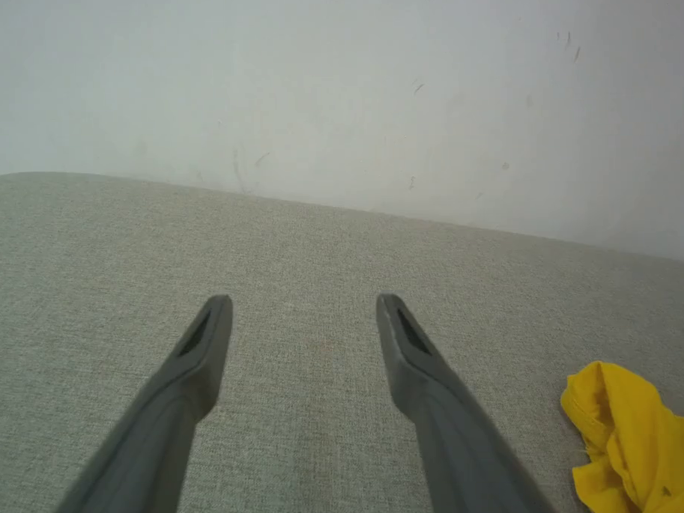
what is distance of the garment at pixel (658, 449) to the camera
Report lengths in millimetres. 186 millimetres
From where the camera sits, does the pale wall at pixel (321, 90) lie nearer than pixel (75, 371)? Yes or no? no
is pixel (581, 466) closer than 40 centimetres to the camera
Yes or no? yes
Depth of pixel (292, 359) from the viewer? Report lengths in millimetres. 231 millimetres
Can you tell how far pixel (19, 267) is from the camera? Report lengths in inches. 10.4 inches
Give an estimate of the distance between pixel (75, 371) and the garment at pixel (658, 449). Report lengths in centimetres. 31.0 centimetres
